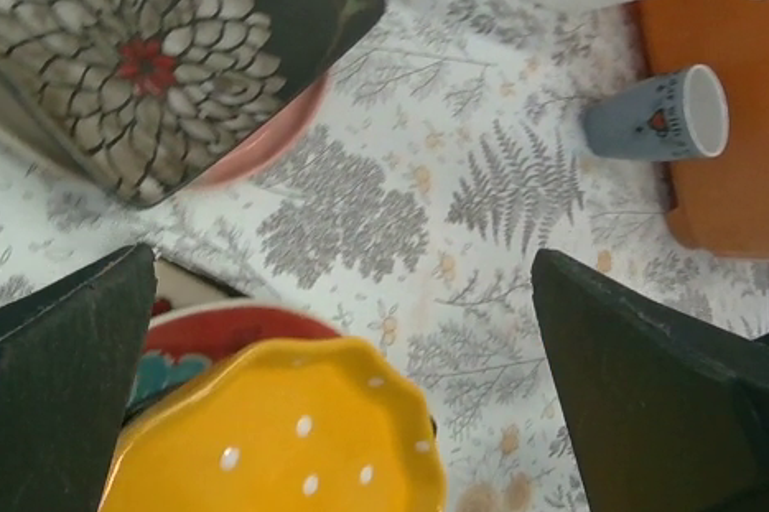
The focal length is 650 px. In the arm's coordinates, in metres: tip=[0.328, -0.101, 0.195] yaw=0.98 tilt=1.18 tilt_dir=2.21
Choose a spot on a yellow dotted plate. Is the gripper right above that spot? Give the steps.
Yellow dotted plate: at (292, 458)
Where the gripper would land: (94, 278)
Gap right in the image ≈ 0.058 m
Gap up in the image ≈ -0.070 m
Image right, in the arm's axes = (cos(yaw), sin(yaw)) = (cos(0.98), sin(0.98)) = (0.557, 0.830)
Image up, in the arm's axes = (-sin(yaw), cos(yaw)) = (-0.830, 0.557)
Move = gap right * image right + gap up * image up = 0.058 * (0.557, 0.830) + (-0.070) * (-0.830, 0.557) = (0.090, 0.009) m
Goal = tip + move = (0.328, -0.101) + (0.090, 0.009) = (0.418, -0.092) m
Length of the move = sqrt(0.090^2 + 0.009^2) = 0.090 m
Lined up (within 0.02 m)? 0.090 >= 0.02, so no
